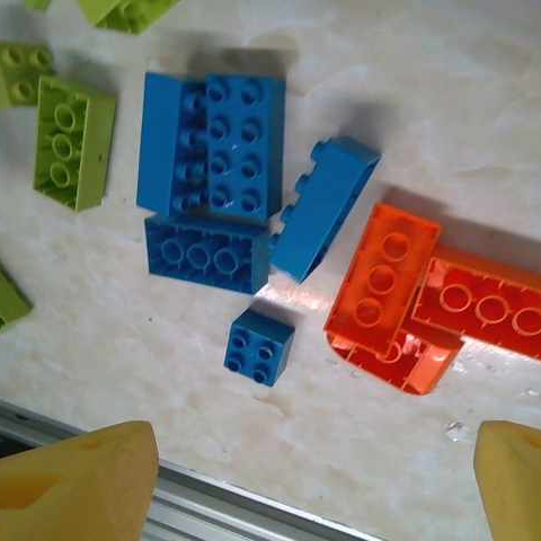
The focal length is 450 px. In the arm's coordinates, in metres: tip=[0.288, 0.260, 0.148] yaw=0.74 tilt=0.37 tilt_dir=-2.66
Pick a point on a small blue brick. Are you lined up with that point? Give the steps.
Small blue brick: pixel (259, 340)
Spot straight below the gripper: (408, 264)
Error right in the image ~ -0.076 m
Error up in the image ~ -0.052 m
Image right, in the arm's axes = (cos(yaw), sin(yaw)) = (cos(0.74), sin(0.74)) = (0.738, 0.674)
Image up, in the arm's axes = (-sin(yaw), cos(yaw)) = (-0.674, 0.738)
Move = error right * image right + error up * image up = -0.076 * (0.738, 0.674) + (-0.052) * (-0.674, 0.738) = (-0.021, -0.090) m
Target = tip + move = (0.288, 0.260) + (-0.021, -0.090) = (0.267, 0.170) m
Distance to move = sqrt((-0.021)**2 + (-0.090)**2) = 0.092 m
Lined up (within 0.02 m)? 0.092 >= 0.02, so no
